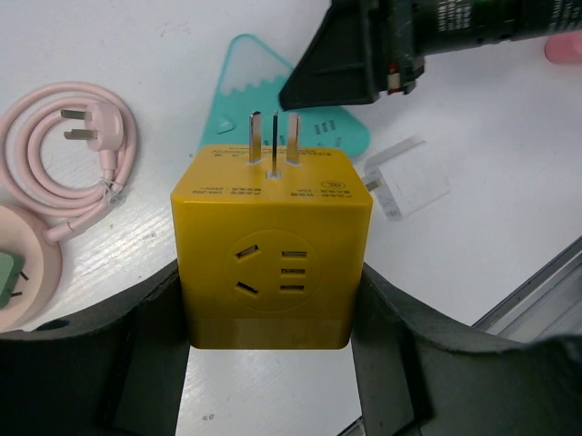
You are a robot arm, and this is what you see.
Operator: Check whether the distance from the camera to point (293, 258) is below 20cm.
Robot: Yep.
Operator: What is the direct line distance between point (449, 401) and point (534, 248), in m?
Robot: 0.390m.
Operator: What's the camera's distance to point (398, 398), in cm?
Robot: 7.7cm.
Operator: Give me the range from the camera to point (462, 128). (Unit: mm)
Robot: 362mm.
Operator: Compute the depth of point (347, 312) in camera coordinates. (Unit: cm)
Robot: 11.9cm.
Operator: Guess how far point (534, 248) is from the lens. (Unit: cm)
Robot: 37.1cm.
